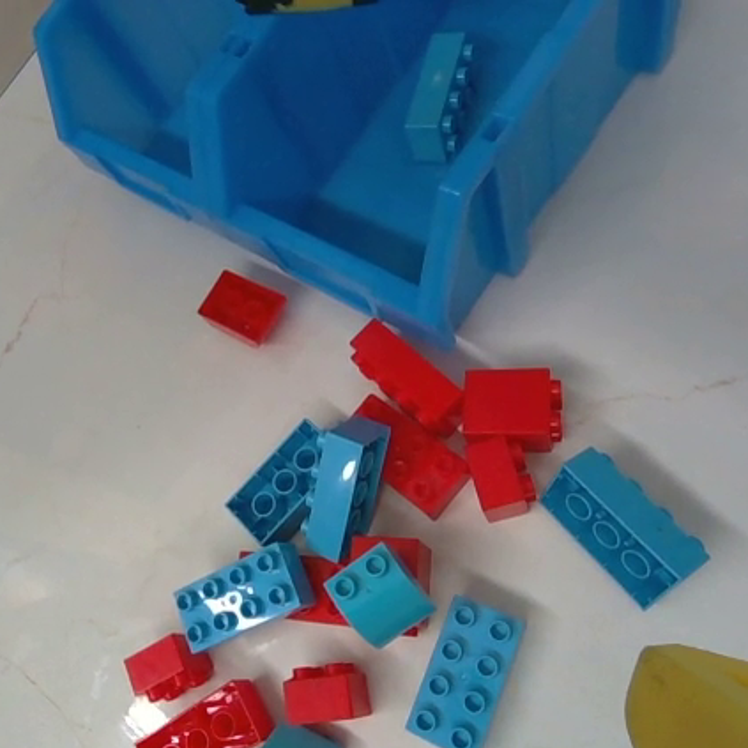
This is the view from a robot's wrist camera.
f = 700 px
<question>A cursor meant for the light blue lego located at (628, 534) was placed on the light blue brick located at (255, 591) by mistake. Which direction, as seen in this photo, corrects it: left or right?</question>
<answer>right</answer>
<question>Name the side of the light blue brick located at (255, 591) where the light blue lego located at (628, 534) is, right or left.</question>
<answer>right</answer>
